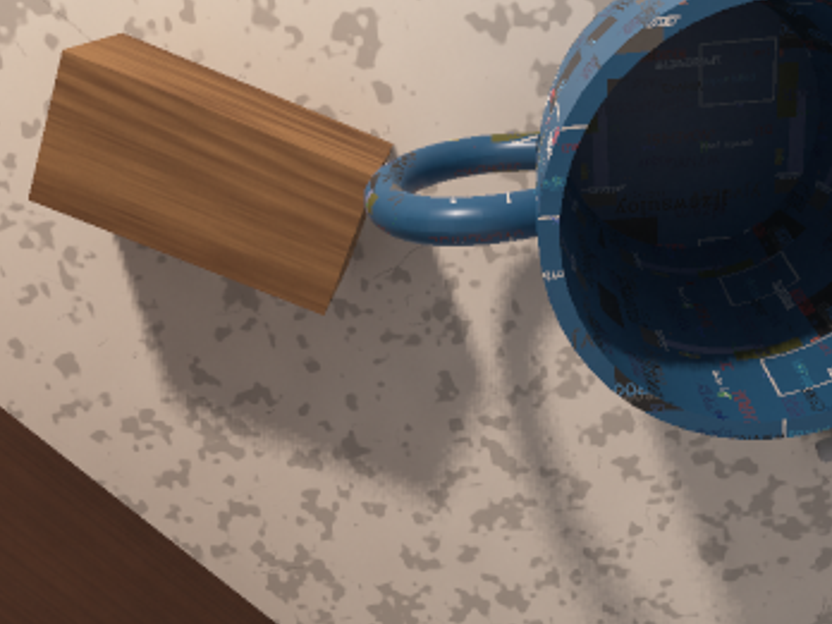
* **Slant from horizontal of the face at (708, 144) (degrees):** 0
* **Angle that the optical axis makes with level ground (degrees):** 70
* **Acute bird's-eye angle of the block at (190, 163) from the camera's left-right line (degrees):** 21
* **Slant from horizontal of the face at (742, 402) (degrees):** 90
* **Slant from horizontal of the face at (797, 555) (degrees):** 0
